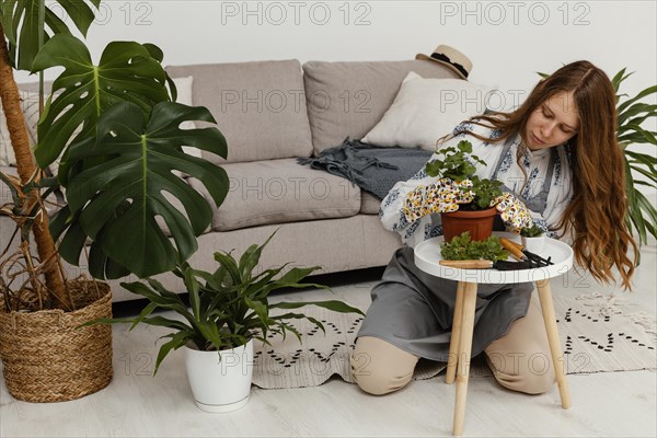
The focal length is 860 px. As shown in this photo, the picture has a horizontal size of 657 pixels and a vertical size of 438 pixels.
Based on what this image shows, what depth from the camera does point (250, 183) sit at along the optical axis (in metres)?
3.36

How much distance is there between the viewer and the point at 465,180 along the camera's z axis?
230cm

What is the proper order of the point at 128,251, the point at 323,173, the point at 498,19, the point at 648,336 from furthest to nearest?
the point at 498,19 > the point at 323,173 > the point at 648,336 > the point at 128,251

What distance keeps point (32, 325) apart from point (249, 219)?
1.03 meters

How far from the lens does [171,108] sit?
2.18m

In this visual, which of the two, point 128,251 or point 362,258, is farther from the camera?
point 362,258

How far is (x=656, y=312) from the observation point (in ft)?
10.6

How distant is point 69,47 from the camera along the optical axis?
6.95 feet

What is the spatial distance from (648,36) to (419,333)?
327cm

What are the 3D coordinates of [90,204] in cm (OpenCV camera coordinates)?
(-59, -4, 211)

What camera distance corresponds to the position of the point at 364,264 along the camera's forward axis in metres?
3.49

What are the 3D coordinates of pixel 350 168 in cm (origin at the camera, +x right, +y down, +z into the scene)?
(9, -21, 357)

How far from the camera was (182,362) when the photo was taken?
2.82m

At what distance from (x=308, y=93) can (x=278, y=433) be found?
2088 millimetres

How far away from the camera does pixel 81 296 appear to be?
2.69 meters

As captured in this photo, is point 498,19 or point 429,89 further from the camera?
point 498,19

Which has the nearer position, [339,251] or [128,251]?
[128,251]

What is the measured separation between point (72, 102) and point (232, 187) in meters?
1.15

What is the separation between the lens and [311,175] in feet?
11.4

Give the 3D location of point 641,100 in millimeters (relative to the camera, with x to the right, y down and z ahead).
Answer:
(1893, -719, 5191)

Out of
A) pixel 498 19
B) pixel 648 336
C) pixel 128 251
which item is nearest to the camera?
pixel 128 251

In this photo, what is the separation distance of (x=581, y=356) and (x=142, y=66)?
1.68 metres

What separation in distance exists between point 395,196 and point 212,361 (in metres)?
0.73
